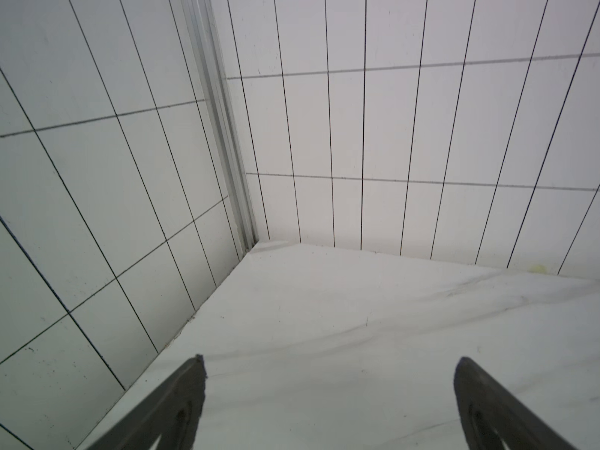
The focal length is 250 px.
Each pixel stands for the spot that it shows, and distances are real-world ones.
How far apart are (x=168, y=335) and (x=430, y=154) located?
1.615 feet

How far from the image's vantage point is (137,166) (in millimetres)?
362

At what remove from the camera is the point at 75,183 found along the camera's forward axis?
29.9 centimetres

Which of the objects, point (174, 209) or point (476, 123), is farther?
point (174, 209)

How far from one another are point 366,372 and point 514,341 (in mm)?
181

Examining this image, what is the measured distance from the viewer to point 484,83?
1.072ft

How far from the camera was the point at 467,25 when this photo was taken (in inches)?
12.08

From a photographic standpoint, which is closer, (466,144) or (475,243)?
(466,144)

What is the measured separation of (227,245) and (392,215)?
0.334 metres

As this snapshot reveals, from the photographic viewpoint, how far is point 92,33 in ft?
0.989

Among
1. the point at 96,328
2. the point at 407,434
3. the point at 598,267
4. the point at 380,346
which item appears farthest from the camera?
the point at 598,267

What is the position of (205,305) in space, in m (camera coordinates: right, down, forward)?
(-0.137, 0.112, 0.385)

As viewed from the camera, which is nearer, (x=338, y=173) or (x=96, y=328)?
(x=96, y=328)

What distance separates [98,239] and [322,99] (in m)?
0.361

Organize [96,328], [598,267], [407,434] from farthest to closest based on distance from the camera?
[598,267] > [96,328] > [407,434]

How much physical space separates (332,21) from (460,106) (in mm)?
217

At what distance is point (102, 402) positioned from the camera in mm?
325

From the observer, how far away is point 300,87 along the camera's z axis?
16.52 inches

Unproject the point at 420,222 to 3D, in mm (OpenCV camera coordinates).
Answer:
(222, -3, 445)

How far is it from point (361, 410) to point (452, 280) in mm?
231

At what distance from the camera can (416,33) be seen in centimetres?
33.1

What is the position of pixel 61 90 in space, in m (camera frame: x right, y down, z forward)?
(-0.244, -0.130, 0.282)

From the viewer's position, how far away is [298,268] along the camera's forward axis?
42.9 centimetres
